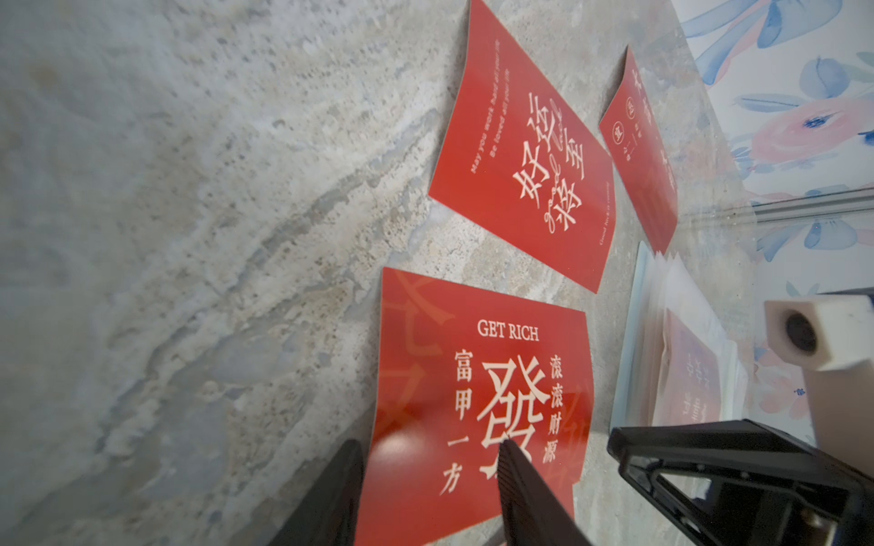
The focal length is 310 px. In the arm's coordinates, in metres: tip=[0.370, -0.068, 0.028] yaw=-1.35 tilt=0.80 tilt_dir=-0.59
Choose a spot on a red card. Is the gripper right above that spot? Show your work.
Red card: at (523, 173)
Where the gripper would land: (412, 438)
Offset right in the picture ≈ 0.062 m
Offset up in the picture ≈ 0.099 m
Picture right, in the arm's axes = (cos(yaw), sin(yaw)) = (cos(-1.35), sin(-1.35)) = (0.219, -0.976)
Picture up, in the arm's axes = (-sin(yaw), cos(yaw)) = (0.976, 0.219)
Move = offset right × picture right + offset up × picture up = 0.062 × (0.219, -0.976) + 0.099 × (0.976, 0.219) = (0.110, -0.039) m
New position = tip + move = (0.370, -0.068) + (0.110, -0.039) = (0.480, -0.107) m
Length of the move = √(0.110² + (-0.039)²) = 0.117 m
Lined up (within 0.02 m)? 0.117 ≥ 0.02, so no
